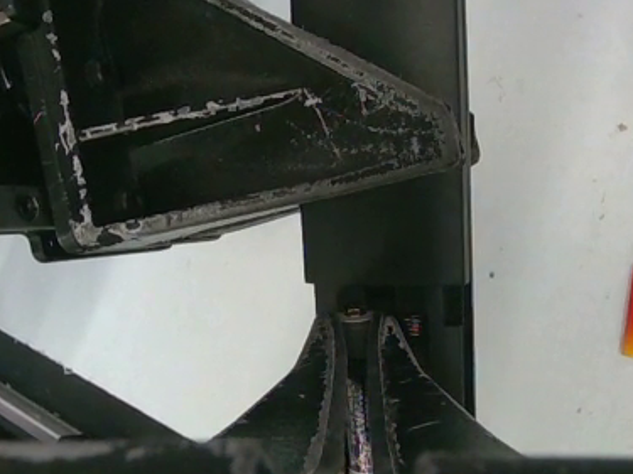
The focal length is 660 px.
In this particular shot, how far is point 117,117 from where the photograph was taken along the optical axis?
0.533 feet

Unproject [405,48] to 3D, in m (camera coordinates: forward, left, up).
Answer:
(0.150, -0.020, 0.043)

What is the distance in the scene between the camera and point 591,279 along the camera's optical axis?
321 mm

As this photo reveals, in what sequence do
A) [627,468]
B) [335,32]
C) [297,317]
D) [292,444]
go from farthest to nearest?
[297,317], [335,32], [292,444], [627,468]

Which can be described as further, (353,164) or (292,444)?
(353,164)

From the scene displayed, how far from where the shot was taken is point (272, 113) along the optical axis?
0.477 ft

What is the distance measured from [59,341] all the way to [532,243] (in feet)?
1.057

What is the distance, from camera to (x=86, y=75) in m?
0.160

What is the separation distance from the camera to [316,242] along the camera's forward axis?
0.532ft

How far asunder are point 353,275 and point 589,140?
0.229 metres

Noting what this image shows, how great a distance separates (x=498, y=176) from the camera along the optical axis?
0.352 m

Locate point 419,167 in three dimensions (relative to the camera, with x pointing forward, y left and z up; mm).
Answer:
(139, -22, 15)

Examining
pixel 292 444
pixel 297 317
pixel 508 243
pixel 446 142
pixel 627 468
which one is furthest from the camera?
pixel 297 317

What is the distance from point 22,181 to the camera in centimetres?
16.5

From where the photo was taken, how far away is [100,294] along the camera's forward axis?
17.94 inches

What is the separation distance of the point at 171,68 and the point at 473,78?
0.250m

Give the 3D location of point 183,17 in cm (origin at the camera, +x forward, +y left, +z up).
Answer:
(15.5, 3.0, 5.0)

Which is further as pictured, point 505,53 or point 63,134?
point 505,53

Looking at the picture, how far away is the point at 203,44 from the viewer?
0.501 feet

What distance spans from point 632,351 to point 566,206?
8.0cm

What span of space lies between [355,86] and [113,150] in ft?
0.198

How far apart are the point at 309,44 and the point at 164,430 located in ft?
1.089

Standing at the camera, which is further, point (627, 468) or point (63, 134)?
point (63, 134)
